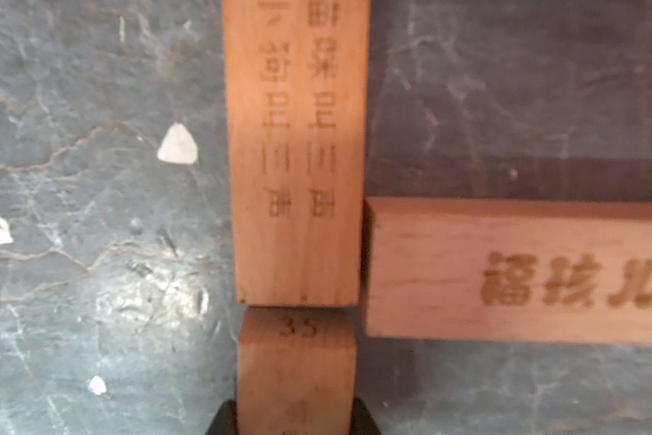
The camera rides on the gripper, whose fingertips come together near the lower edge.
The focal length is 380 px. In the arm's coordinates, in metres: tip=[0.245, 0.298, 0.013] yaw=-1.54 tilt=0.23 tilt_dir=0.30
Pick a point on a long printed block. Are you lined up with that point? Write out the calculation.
Long printed block: pixel (298, 85)
Where the gripper would land: (291, 426)
Gap right in the picture: about 0.001 m
Gap up in the picture: about 0.076 m
Picture right, in the arm's axes = (cos(yaw), sin(yaw)) = (cos(-1.54), sin(-1.54)) = (0.031, -1.000)
Picture up, in the arm's axes = (-sin(yaw), cos(yaw)) = (1.000, 0.031)
Move = gap right * picture right + gap up * picture up = 0.001 * (0.031, -1.000) + 0.076 * (1.000, 0.031) = (0.076, 0.001) m
Target = tip + move = (0.245, 0.298) + (0.076, 0.001) = (0.321, 0.299) m
Distance to move = sqrt(0.076^2 + 0.001^2) = 0.076 m
Lined up (within 0.02 m)? 0.076 >= 0.02, so no
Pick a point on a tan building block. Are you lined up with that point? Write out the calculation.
Tan building block: pixel (294, 359)
Where the gripper would land: (291, 426)
Gap right in the picture: about 0.002 m
Gap up in the picture: about 0.025 m
Picture right, in the arm's axes = (cos(yaw), sin(yaw)) = (cos(-1.54), sin(-1.54)) = (0.031, -1.000)
Picture up, in the arm's axes = (-sin(yaw), cos(yaw)) = (1.000, 0.031)
Move = gap right * picture right + gap up * picture up = 0.002 * (0.031, -1.000) + 0.025 * (1.000, 0.031) = (0.025, -0.001) m
Target = tip + move = (0.245, 0.298) + (0.025, -0.001) = (0.270, 0.297) m
Distance to move = sqrt(0.025^2 + (-0.001)^2) = 0.025 m
Lined up (within 0.02 m)? 0.025 >= 0.02, so no
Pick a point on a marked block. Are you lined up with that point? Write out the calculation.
Marked block: pixel (564, 277)
Where the gripper would land: (291, 426)
Gap right in the picture: about 0.053 m
Gap up in the picture: about 0.042 m
Picture right, in the arm's axes = (cos(yaw), sin(yaw)) = (cos(-1.54), sin(-1.54)) = (0.031, -1.000)
Picture up, in the arm's axes = (-sin(yaw), cos(yaw)) = (1.000, 0.031)
Move = gap right * picture right + gap up * picture up = 0.053 * (0.031, -1.000) + 0.042 * (1.000, 0.031) = (0.044, -0.052) m
Target = tip + move = (0.245, 0.298) + (0.044, -0.052) = (0.289, 0.246) m
Distance to move = sqrt(0.044^2 + (-0.052)^2) = 0.068 m
Lined up (within 0.02 m)? 0.068 >= 0.02, so no
